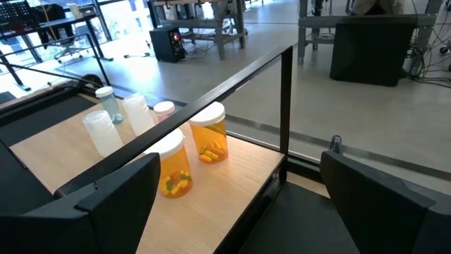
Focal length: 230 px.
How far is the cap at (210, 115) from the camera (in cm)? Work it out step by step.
Actual size ≈ 3.8 cm
Edges: (197, 125), (223, 106)
Size in pixels = √((223 - 197)² + (125 - 106)²) = 32 px
Distance from the camera = focal length · actual size / size in pixels = 230 · 3.8 / 32 = 27.3 cm
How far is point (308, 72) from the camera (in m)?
2.817
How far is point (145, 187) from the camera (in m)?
0.090
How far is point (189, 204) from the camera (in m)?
0.242
